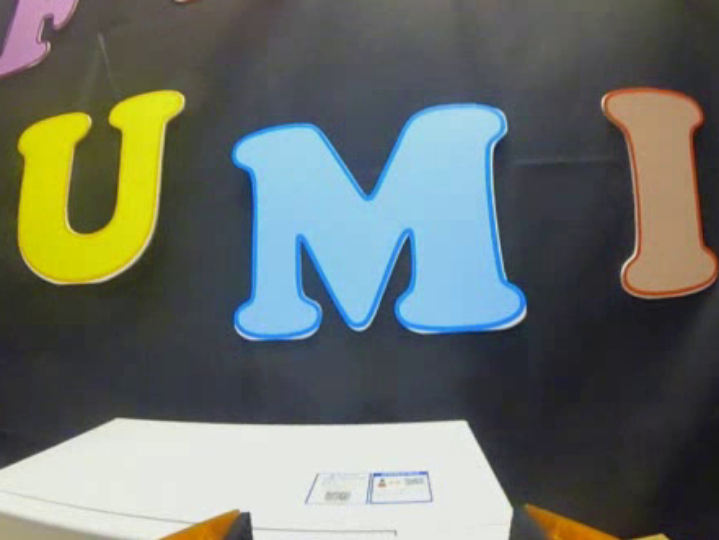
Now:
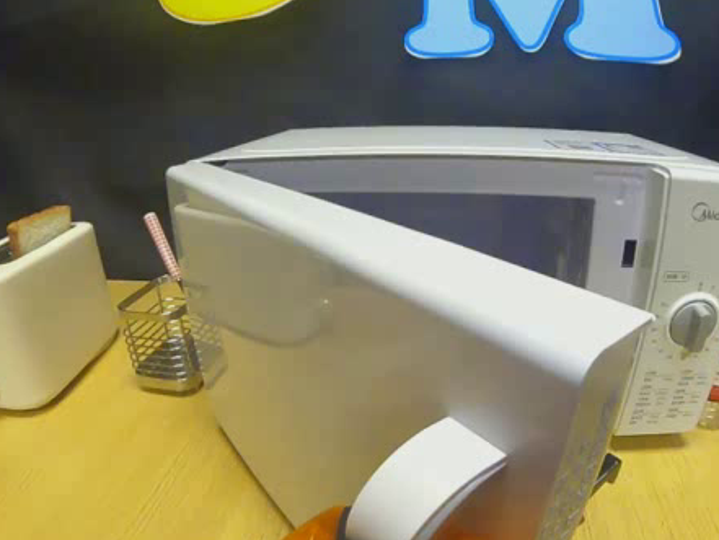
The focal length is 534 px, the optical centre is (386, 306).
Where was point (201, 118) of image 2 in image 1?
[57, 382]
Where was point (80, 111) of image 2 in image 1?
out of view
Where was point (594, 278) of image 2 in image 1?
out of view
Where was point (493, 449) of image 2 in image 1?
out of view
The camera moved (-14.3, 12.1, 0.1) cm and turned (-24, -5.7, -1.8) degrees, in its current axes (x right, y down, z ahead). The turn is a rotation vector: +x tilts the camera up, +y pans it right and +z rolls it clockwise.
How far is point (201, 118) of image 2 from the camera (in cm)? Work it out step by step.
Match in image 1: (57, 382)
Lens distortion: too large to triangulate
Depth ~ 69.0 cm
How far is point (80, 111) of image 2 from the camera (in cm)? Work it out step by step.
Match in image 1: out of view, so can't triangulate
Depth ~ 70.4 cm
